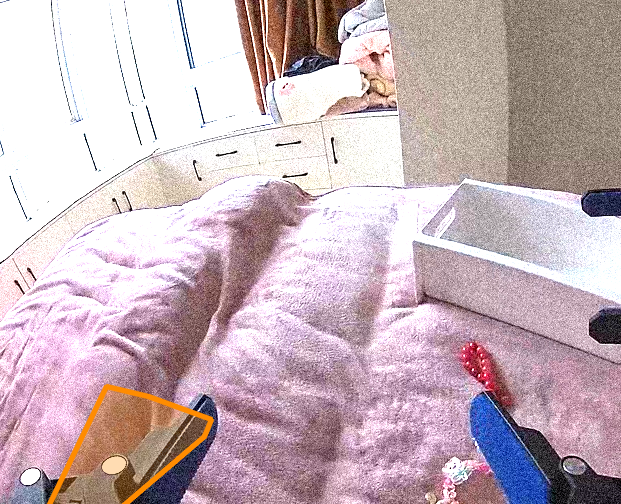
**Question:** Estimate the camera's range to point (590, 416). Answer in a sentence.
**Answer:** I'd say 21.1cm.

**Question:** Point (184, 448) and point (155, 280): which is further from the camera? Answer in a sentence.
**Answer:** Point (155, 280) is more distant.

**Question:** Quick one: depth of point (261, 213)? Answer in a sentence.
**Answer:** The depth is 61.2cm.

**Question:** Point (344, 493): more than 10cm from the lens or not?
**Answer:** Yep

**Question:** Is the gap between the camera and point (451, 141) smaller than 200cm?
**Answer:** Yep

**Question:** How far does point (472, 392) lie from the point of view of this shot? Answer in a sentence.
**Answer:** It's roughly 28.3cm from the lens.

